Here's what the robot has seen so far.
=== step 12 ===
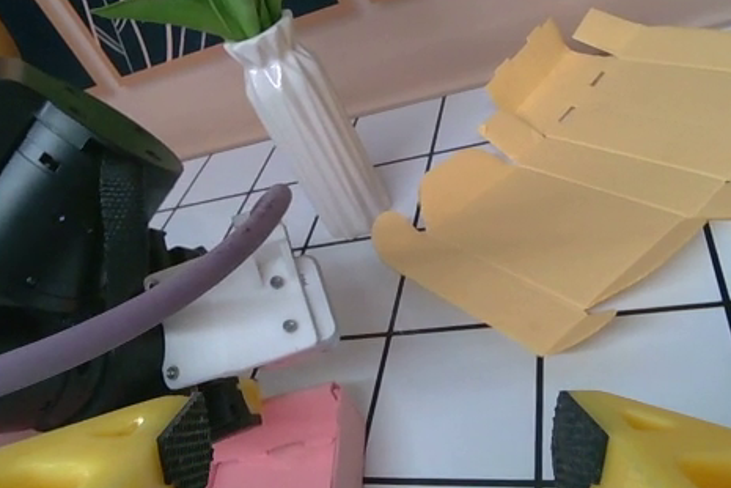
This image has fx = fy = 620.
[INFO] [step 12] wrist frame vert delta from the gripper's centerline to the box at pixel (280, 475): 23 centimetres down
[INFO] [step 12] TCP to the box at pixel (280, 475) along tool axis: 18 centimetres
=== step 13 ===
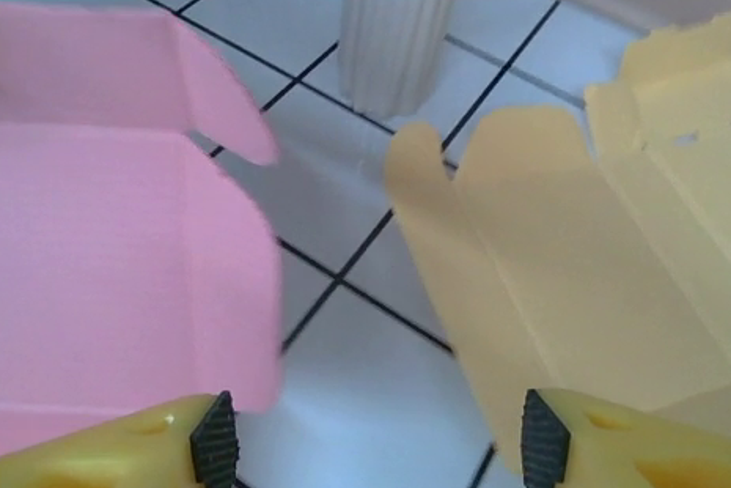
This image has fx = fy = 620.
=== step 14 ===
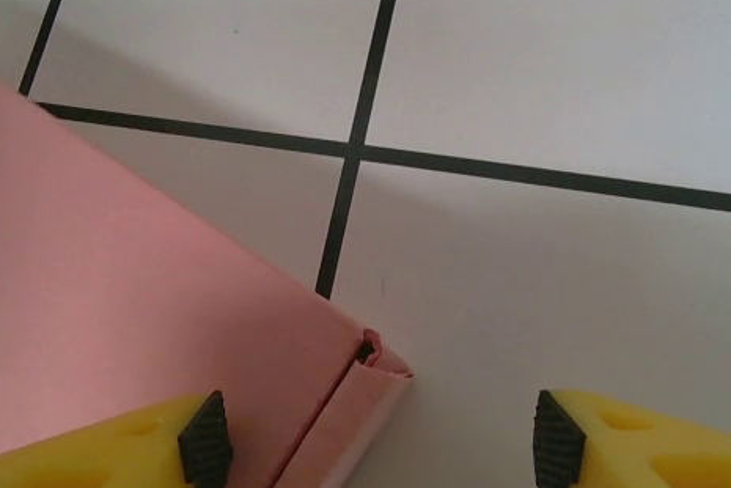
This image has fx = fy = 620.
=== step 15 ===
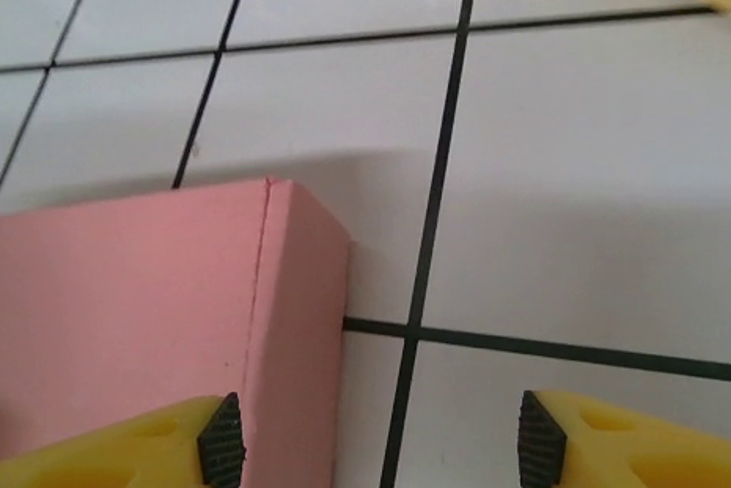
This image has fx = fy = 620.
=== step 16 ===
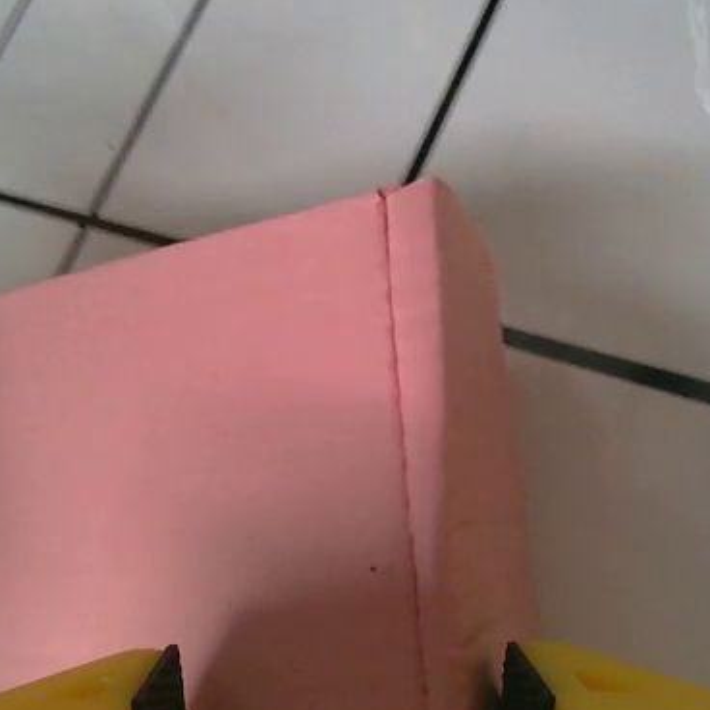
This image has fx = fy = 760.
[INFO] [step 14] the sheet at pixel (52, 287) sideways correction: 6 centimetres to the left
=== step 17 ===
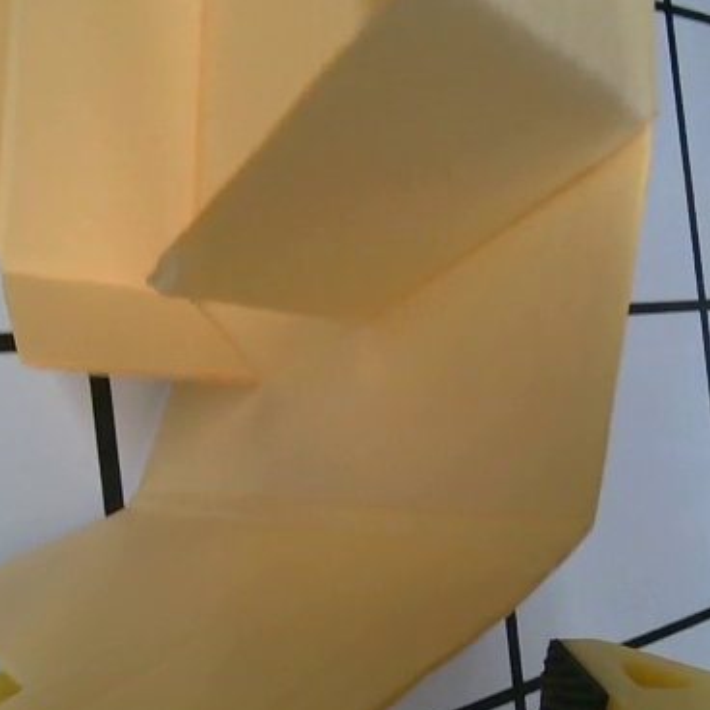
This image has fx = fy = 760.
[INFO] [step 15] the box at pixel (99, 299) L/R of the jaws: Left
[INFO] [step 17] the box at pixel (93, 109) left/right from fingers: 5 centimetres to the left
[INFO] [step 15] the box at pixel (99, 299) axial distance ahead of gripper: 7 centimetres
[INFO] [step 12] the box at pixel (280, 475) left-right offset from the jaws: 5 centimetres to the left
